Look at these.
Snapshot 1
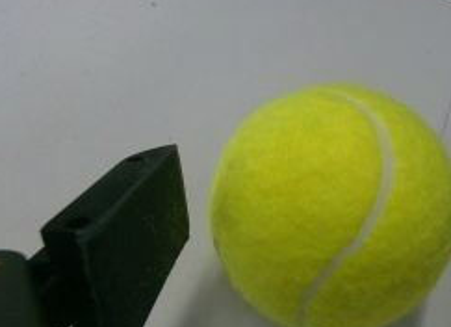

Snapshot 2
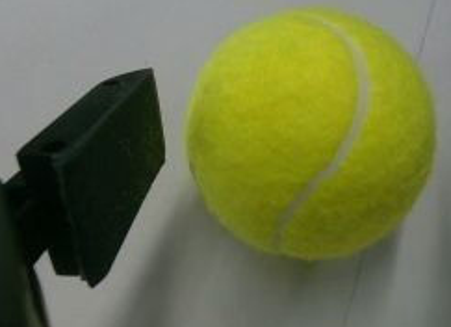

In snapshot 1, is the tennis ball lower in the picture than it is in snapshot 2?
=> Yes
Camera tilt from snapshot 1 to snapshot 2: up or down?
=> Down
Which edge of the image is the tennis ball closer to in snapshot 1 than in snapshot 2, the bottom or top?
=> Bottom
